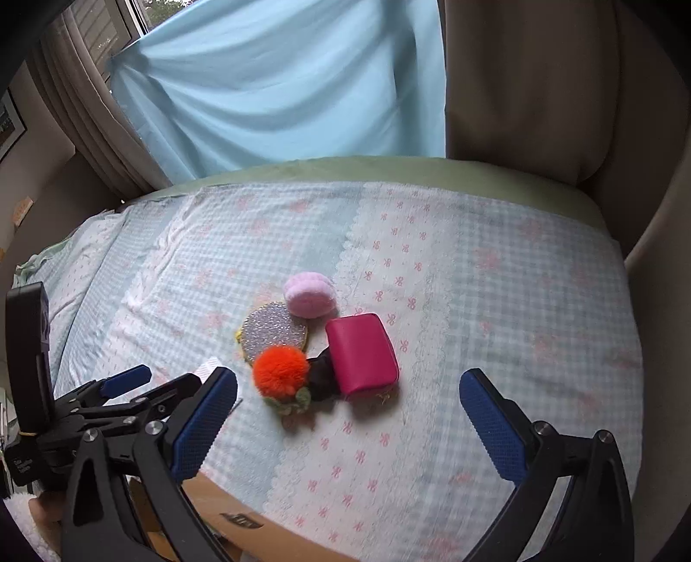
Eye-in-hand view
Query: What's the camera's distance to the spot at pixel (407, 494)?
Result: ~239 mm
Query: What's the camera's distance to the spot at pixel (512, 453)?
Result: ~63 mm
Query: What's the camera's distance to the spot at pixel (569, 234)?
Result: ~339 mm
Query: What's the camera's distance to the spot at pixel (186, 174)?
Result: ~1022 mm
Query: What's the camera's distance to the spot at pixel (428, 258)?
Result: ~387 mm
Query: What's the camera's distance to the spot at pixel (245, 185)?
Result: ~587 mm
